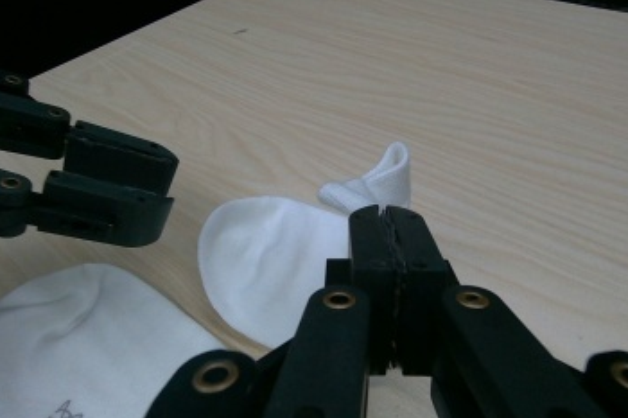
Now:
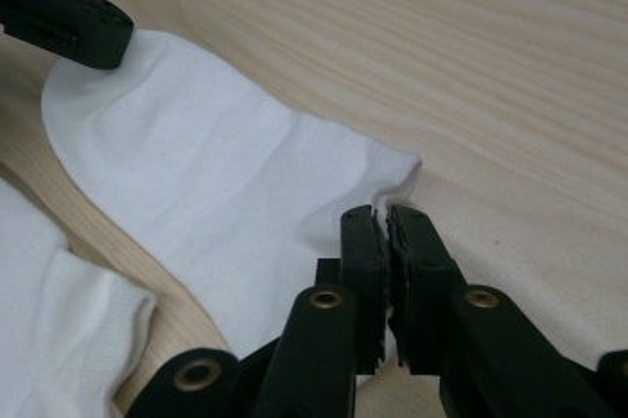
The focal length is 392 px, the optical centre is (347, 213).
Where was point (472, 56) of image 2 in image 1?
[521, 194]
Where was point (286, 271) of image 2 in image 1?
hidden
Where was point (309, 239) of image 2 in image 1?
hidden
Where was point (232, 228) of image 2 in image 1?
hidden
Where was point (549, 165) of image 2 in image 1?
[602, 276]
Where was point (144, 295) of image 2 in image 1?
hidden
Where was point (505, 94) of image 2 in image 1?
[553, 222]
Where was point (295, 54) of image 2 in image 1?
hidden
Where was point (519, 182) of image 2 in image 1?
[582, 289]
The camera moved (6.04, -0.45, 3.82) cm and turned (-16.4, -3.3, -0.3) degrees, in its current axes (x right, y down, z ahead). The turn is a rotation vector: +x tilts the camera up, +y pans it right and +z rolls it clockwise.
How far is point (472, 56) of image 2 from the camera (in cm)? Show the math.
In image 1: (521, 194)
Lens distortion: small
With the camera's turn undone = (521, 194) rotated by (16.4, 3.3, 0.3) degrees = (560, 75)
Shift in x = 560 − 472 = 88 px
Pixels from centre = 560 − 347 = 213 px
Depth = (focal length × move right − pixels from centre × move ahead) ÷ shift = (392 × 6.04 − 213 × 3.82) ÷ 88 = (2367.68 − 813.66) ÷ 88 = 1554.02 ÷ 88 = 17.7 cm
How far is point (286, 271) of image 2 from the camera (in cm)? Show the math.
In image 1: hidden, so can't triangulate
Depth by eye ≈ 12.7 cm
